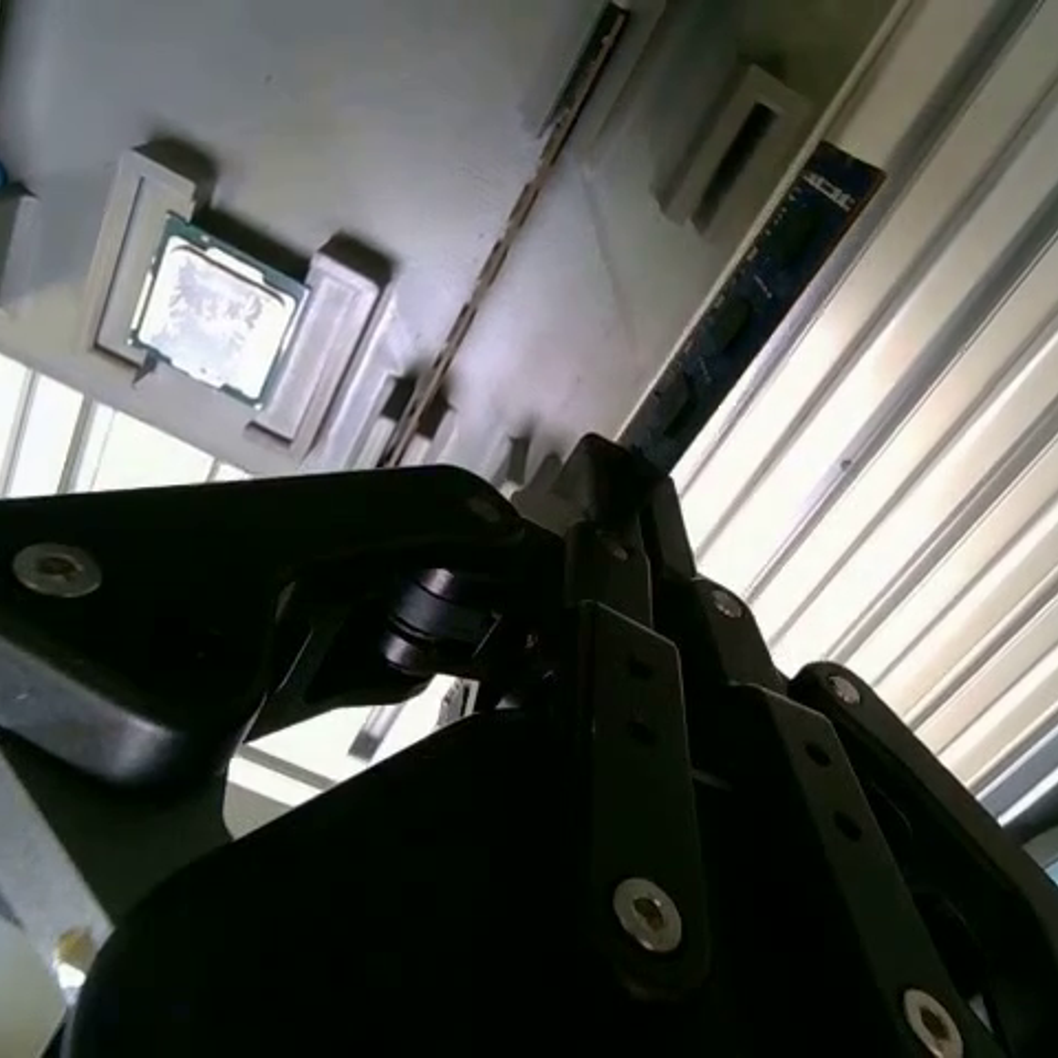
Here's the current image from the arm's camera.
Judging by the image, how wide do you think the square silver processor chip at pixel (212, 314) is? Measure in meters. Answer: 0.035 meters
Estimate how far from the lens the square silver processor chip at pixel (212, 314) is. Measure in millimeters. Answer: 215 millimeters
